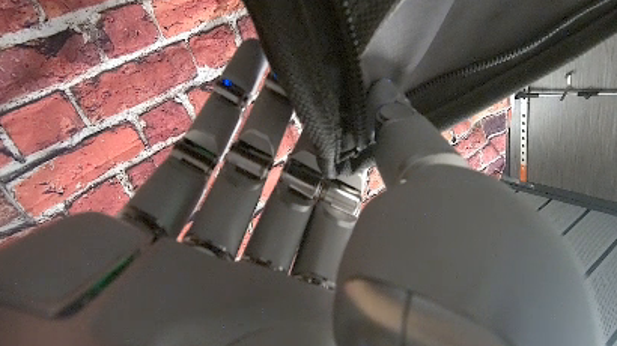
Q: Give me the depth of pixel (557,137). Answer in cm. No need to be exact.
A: That's 210 centimeters.
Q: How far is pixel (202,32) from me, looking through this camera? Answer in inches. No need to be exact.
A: Depth: 23 inches.
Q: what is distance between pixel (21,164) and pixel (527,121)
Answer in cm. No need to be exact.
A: They're about 255 centimeters apart.
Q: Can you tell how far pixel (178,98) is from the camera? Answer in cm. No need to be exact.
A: Depth: 58 centimeters.
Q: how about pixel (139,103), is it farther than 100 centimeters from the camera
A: nope
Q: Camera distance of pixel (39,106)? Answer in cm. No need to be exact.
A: Roughly 47 centimeters from the viewpoint.
